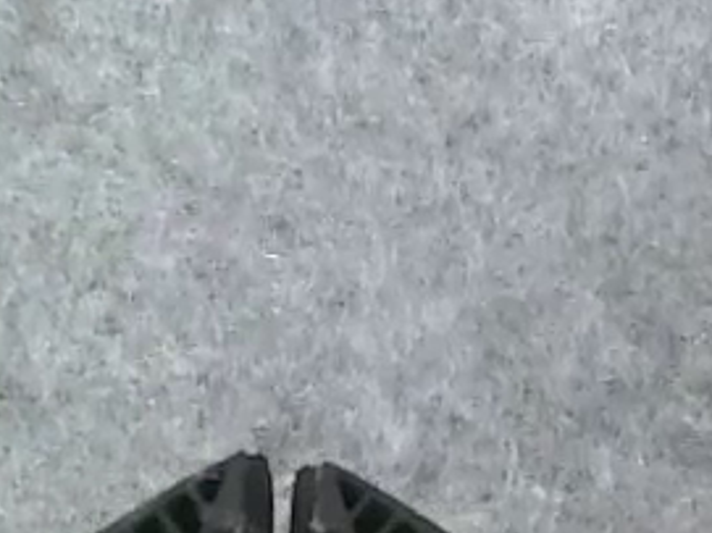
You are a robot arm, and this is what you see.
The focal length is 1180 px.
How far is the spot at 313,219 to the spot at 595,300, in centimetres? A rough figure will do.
Approximately 6 cm.
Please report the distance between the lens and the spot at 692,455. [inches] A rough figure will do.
Approximately 10 in.
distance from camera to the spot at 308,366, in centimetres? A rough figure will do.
Approximately 25 cm.
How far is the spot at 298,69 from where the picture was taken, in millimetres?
Approximately 253 mm.
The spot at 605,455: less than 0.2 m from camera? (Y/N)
N.
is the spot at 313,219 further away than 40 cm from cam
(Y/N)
N.
